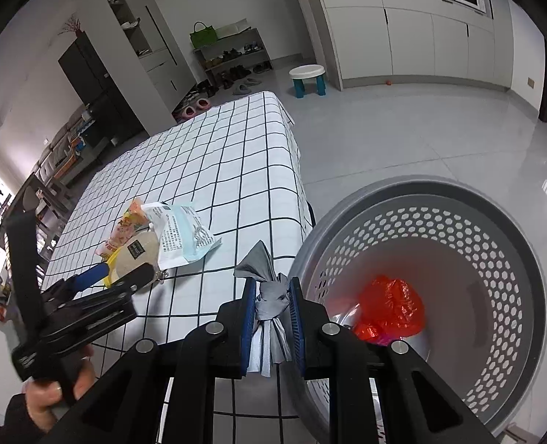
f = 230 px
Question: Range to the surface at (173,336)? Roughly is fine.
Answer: 0.19 m

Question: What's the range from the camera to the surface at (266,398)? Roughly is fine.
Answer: 0.13 m

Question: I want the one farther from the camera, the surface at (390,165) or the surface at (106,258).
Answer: the surface at (390,165)

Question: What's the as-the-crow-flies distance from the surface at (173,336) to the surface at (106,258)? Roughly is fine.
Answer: 0.20 m

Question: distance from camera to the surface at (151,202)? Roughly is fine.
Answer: 0.35 m

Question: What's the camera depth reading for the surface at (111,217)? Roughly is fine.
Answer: 0.37 m

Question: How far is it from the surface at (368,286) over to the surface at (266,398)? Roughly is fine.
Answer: 0.23 m

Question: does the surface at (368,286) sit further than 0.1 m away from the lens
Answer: yes

